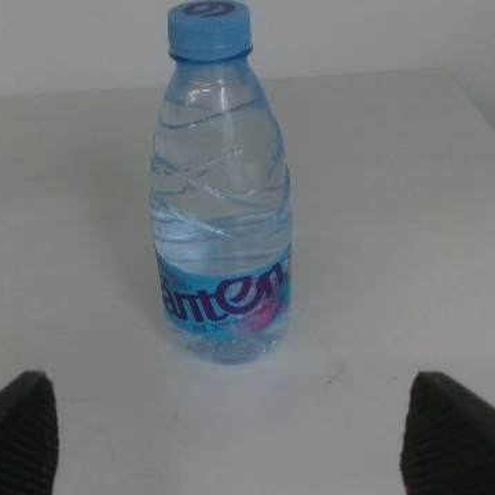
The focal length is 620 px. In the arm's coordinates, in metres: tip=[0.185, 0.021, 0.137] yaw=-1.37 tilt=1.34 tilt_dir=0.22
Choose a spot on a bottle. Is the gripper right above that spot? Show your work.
Bottle: at (219, 167)
Going straight down, the gripper lands: below the picture
Offset right in the picture ≈ 0.000 m
Offset up in the picture ≈ 0.147 m
Picture right, in the arm's axes = (cos(yaw), sin(yaw)) = (cos(-1.37), sin(-1.37)) = (0.199, -0.980)
Picture up, in the arm's axes = (-sin(yaw), cos(yaw)) = (0.980, 0.199)
Move = offset right × picture right + offset up × picture up = 0.000 × (0.199, -0.980) + 0.147 × (0.980, 0.199) = (0.144, 0.029) m
Goal = tip + move = (0.185, 0.021) + (0.144, 0.029) = (0.329, 0.050) m
Distance to move = √(0.144² + 0.029²) = 0.147 m
Lined up (within 0.02 m)? 0.147 ≥ 0.02, so no
